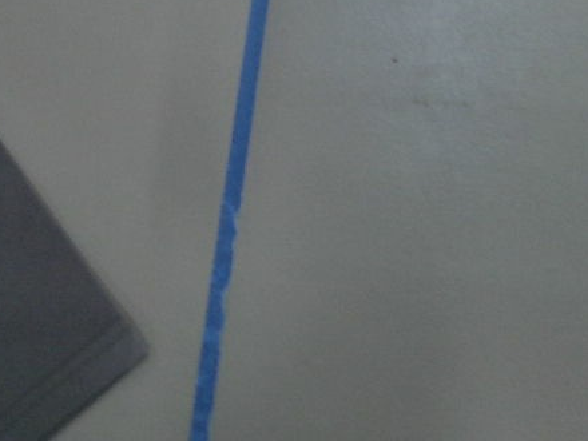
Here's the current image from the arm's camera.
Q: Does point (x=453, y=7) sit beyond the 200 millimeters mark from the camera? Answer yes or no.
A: yes
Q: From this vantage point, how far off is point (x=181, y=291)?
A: 314 millimeters
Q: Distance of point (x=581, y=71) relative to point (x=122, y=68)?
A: 240 millimeters
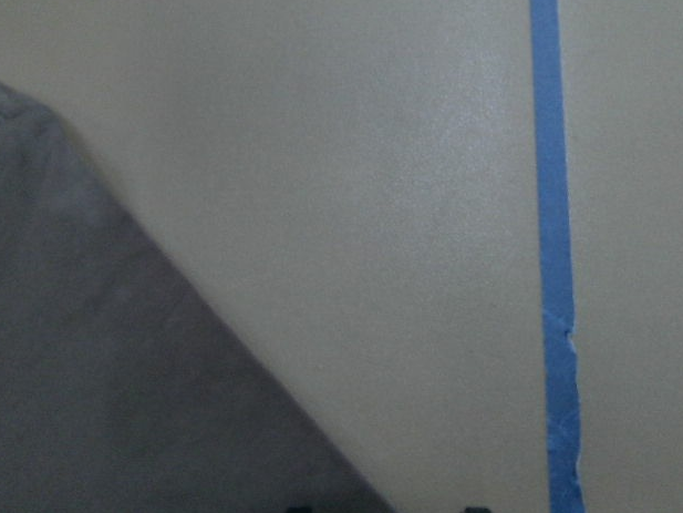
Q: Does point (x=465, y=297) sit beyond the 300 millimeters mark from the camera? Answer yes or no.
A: no
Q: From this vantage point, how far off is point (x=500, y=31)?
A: 192 millimeters
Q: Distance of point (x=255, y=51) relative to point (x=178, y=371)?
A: 121 millimeters
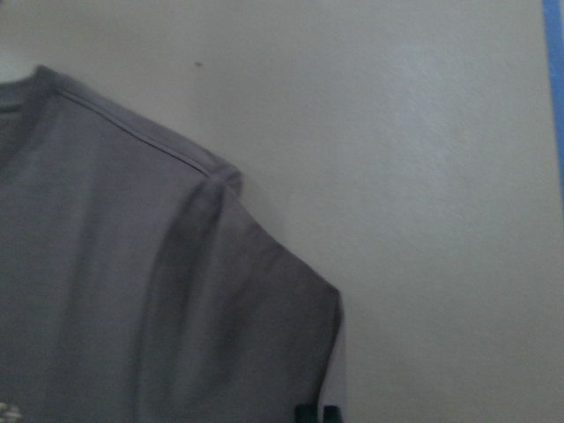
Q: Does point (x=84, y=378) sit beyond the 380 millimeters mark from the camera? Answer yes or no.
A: no
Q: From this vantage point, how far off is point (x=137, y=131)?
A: 257 millimeters
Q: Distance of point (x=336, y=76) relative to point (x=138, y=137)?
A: 129 millimeters
